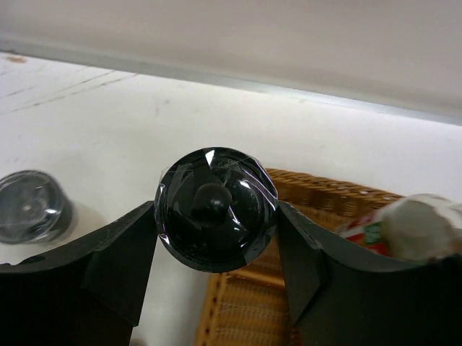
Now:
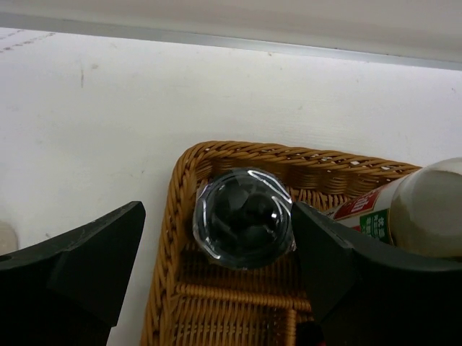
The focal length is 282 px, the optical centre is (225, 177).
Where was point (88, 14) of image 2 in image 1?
[162, 60]
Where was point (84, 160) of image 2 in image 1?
[157, 173]
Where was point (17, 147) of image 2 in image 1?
[108, 159]
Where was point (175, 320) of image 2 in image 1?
[221, 298]
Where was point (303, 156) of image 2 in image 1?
[325, 184]
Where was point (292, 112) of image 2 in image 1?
[317, 148]
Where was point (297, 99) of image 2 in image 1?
[321, 139]
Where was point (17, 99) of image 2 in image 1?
[109, 122]
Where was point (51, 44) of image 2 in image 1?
[135, 82]
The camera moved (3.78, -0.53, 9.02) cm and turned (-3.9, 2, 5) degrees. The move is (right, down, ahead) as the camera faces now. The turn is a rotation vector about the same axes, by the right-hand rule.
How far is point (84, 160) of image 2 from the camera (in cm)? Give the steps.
Match in image 1: (157, 173)
Lens distortion: small
Corrected for the turn = (157, 173) rotated by (3.9, -2, -5) degrees = (145, 160)
Shift in x = 145 - 84 = 61 px
Pixels from centre = 145 - 225 = -80 px
Depth = (focal length × move right - pixels from centre × move ahead) / shift = (282 × 3.78 - (-80) × 9.02) / 61 = (1065.96 - (-721.6)) / 61 = 1787.56 / 61 = 29.3 cm
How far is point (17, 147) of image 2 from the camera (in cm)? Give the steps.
Match in image 1: (108, 159)
Lens distortion: small
Corrected for the turn = (108, 159) rotated by (3.9, -2, -5) degrees = (94, 150)
Shift in x = 94 - 17 = 77 px
Pixels from centre = 94 - 225 = -131 px
Depth = (focal length × move right - pixels from centre × move ahead) / shift = (282 × 3.78 - (-131) × 9.02) / 77 = (1065.96 - (-1181.62)) / 77 = 2247.58 / 77 = 29.2 cm
